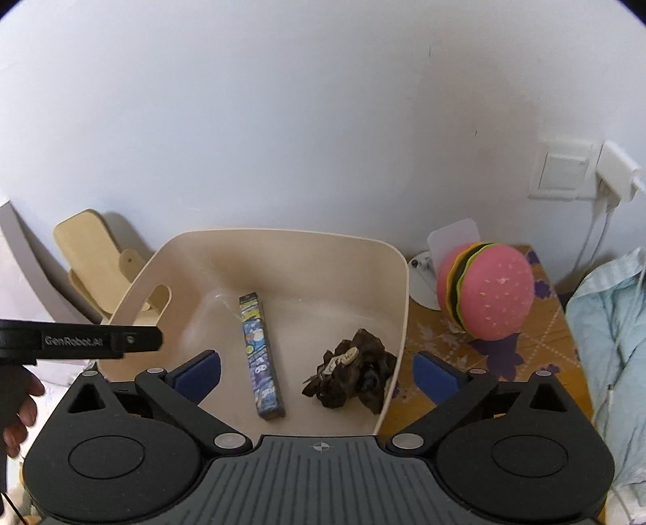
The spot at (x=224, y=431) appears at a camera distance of 53 mm.
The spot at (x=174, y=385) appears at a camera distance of 74 mm.
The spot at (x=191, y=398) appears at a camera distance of 84 mm.
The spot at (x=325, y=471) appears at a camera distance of 43 mm.
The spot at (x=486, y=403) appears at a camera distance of 64 mm.
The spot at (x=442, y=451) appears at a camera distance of 44 mm.
